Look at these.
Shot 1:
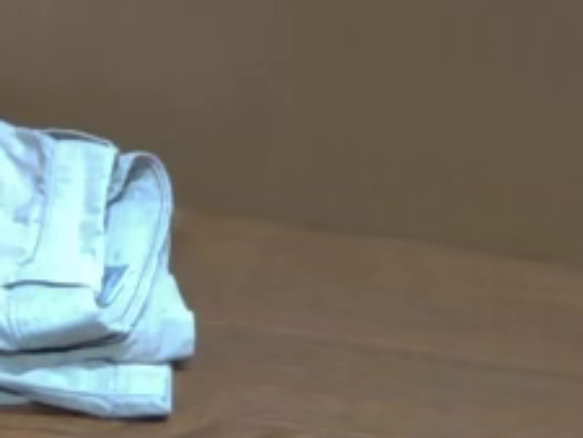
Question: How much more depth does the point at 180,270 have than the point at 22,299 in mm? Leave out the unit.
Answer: 148

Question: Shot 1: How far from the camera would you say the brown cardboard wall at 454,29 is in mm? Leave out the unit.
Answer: 565

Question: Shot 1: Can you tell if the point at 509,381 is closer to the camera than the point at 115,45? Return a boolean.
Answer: true

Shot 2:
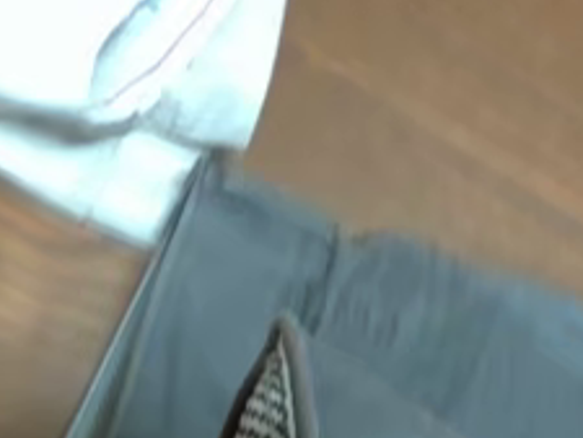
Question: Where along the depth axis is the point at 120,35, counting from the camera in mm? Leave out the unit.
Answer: 270

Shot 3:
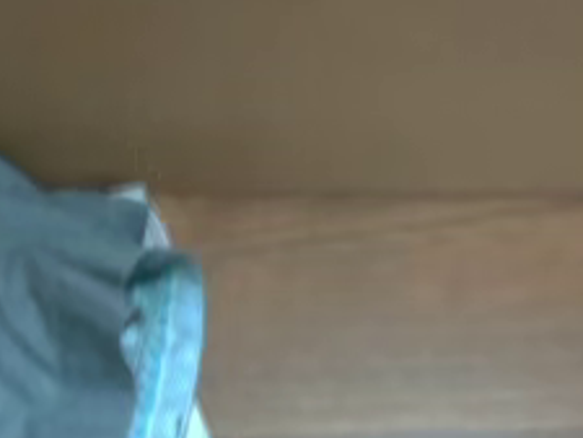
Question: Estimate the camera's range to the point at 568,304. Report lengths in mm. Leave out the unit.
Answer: 532

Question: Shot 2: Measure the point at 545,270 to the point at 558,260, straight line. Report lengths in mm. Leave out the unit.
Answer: 8

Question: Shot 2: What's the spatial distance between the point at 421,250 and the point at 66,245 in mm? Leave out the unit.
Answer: 124

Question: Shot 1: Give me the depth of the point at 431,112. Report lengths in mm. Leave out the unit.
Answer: 590

